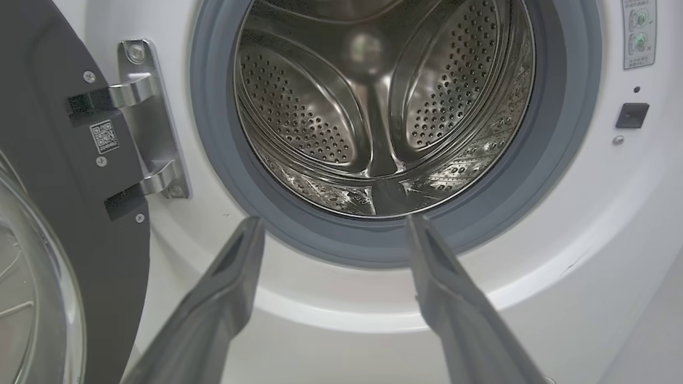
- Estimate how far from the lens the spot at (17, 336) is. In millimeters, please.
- Around 225 mm.
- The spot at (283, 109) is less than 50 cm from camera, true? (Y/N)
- N
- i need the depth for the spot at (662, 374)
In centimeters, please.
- Depth: 59.5 cm.
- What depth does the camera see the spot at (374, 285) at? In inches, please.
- Roughly 16.2 in.
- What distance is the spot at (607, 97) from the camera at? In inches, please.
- 11.9 in.
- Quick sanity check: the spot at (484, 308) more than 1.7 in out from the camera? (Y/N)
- Y
